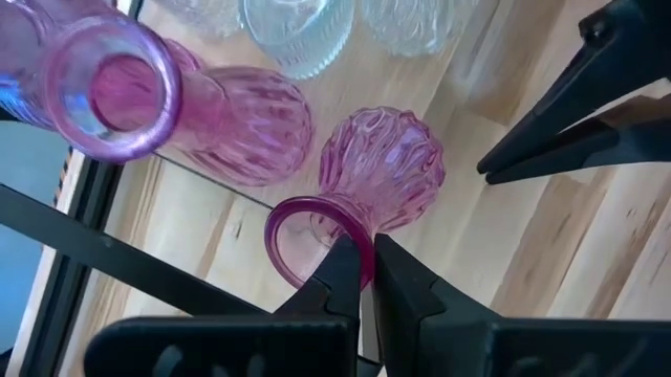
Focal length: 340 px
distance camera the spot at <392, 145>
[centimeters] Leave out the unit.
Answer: 14.1
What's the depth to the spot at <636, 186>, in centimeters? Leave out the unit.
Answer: 25.5
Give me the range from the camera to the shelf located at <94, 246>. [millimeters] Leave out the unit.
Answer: 94
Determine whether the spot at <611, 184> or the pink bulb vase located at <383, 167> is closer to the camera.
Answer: pink bulb vase located at <383, 167>
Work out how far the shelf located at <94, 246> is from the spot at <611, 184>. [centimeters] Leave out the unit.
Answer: 32.2
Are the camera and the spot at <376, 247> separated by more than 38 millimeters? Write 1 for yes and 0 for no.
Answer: 1
